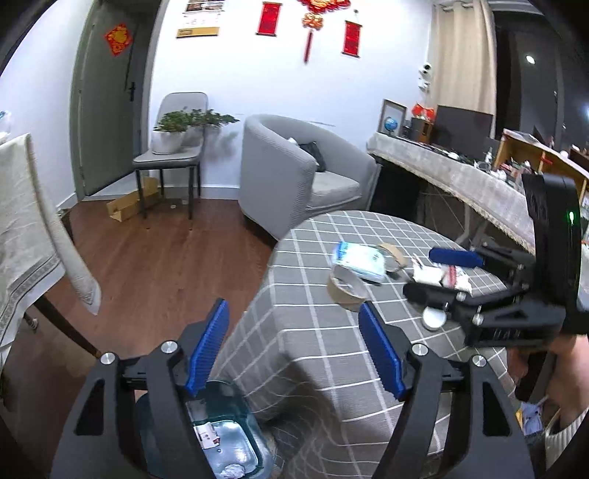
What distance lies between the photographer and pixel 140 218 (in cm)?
127.6

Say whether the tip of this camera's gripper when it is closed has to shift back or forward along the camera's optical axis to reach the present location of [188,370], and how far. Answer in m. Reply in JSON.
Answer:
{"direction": "back", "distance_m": 0.063}

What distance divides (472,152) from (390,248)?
1.465 meters

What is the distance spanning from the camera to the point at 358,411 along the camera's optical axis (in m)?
0.141

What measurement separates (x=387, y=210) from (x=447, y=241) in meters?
1.334

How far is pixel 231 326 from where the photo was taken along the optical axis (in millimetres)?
773

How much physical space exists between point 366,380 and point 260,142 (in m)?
1.056

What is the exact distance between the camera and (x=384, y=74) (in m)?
1.313

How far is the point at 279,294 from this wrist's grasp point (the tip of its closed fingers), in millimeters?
119

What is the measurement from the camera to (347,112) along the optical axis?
1.475 meters

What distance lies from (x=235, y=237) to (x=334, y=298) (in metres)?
1.084

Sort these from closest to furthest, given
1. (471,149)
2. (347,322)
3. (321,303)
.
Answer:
(347,322) < (321,303) < (471,149)

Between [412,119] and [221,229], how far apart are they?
1.712 meters

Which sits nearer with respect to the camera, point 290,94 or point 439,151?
point 439,151

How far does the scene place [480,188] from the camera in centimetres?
74.6

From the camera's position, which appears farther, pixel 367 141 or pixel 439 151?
pixel 367 141

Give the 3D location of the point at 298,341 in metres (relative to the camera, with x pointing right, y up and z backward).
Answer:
(0.005, -0.090, -0.197)

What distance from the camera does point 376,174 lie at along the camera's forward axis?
5.011ft

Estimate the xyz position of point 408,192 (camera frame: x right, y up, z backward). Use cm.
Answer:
(93.8, 42.0, -162.7)

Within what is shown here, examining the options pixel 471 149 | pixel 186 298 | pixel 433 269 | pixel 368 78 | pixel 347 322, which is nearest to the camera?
pixel 347 322

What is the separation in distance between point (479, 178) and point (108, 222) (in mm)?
2197

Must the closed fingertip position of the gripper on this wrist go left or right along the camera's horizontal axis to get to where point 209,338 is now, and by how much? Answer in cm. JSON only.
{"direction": "left", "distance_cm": 3.6}

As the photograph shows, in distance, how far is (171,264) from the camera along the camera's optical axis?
3.237ft

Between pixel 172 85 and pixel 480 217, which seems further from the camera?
pixel 172 85

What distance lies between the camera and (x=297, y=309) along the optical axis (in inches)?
9.11

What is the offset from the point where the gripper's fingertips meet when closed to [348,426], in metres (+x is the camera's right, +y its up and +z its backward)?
(0.046, -0.113, -0.005)

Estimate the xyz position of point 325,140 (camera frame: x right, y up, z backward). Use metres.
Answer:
(0.223, 0.697, -1.396)
